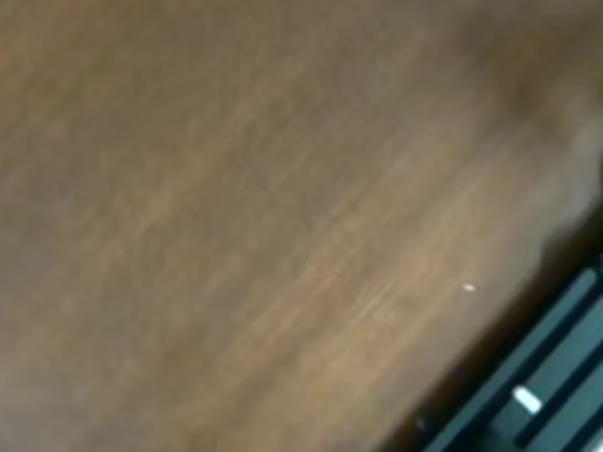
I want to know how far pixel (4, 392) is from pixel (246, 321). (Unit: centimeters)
10.9 cm

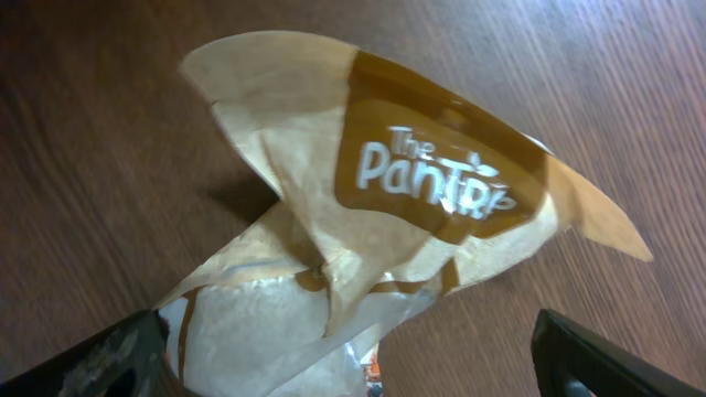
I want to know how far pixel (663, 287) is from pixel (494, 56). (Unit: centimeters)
13.7 cm

